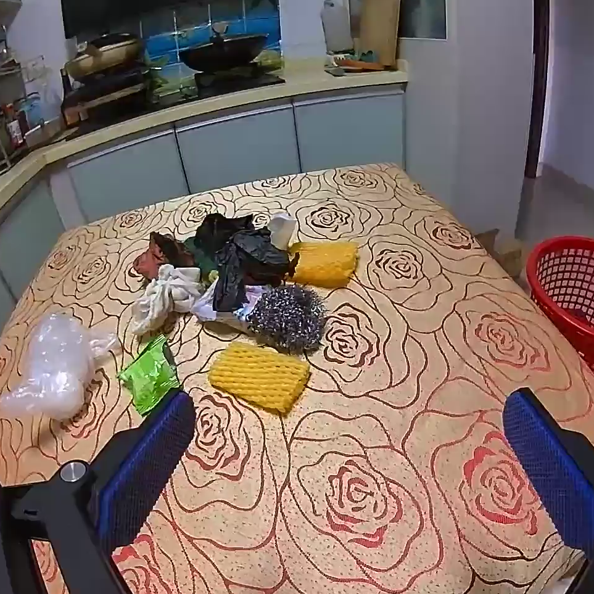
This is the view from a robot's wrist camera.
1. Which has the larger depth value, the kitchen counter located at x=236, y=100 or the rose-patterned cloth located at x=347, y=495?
kitchen counter
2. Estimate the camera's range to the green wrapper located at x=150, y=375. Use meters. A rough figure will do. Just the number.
0.29
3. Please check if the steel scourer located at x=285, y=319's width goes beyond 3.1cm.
yes
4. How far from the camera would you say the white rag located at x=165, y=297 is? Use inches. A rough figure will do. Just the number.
14
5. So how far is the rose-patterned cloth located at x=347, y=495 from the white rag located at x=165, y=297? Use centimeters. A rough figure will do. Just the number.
25
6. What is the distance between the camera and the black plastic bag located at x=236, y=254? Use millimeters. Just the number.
342
